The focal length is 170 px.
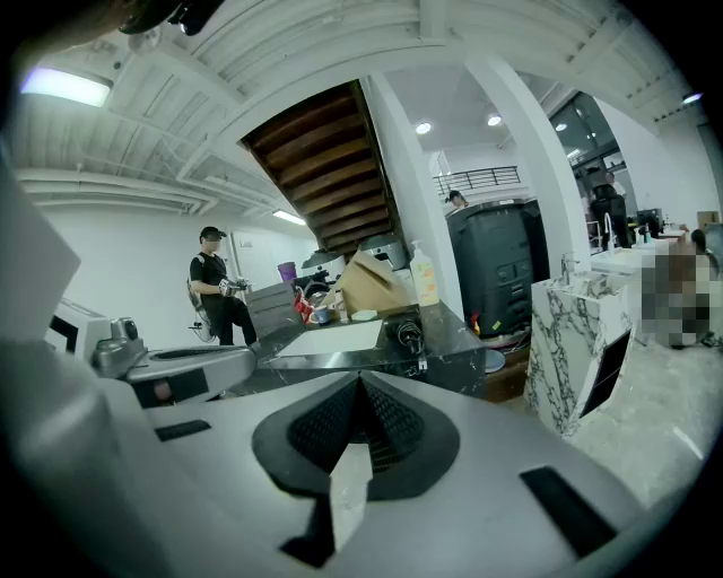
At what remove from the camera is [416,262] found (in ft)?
2.503

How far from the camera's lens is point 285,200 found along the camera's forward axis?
117.00 inches

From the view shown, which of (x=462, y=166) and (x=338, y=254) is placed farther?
(x=462, y=166)

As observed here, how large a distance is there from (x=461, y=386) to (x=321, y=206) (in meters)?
2.519

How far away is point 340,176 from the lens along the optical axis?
1926 millimetres

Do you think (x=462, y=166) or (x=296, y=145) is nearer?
(x=296, y=145)

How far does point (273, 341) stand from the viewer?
82.1cm

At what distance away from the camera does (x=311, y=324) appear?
995mm

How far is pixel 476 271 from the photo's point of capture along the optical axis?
1059 millimetres

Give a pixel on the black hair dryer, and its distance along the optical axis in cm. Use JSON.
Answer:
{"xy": [406, 333], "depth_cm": 45.8}

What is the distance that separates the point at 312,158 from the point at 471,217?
1.867 m

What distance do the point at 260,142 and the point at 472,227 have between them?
7.277 feet

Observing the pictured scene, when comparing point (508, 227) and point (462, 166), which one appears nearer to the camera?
point (508, 227)

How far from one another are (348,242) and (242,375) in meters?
3.039

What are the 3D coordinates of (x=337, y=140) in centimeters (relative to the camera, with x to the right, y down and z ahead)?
(-25.9, -165.1, 155.4)

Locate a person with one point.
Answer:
(220, 299)

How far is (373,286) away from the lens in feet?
2.893

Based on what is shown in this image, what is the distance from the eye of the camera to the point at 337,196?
2.206 meters

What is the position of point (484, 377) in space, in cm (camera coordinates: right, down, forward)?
(32.1, 23.4, 35.5)
